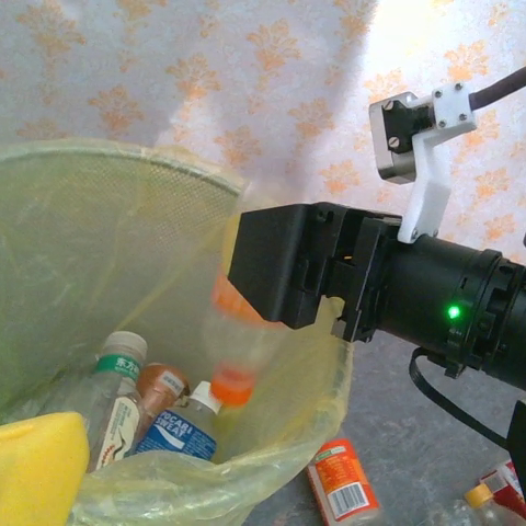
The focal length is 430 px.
Input: Which side of the barcode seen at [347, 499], left or right in the image, would need padding to protect it from a sideways knock against the white cap seen at [202, 395]?
Output: left
Input: A vertical line sweeps across the photo from left to right. Which does it reach last, the white cap seen at [202, 395] or the barcode?
Output: the barcode
Input: Which of the barcode or the white cap seen at [202, 395] survives longer if the picture is cropped downward from its top?
Output: the barcode
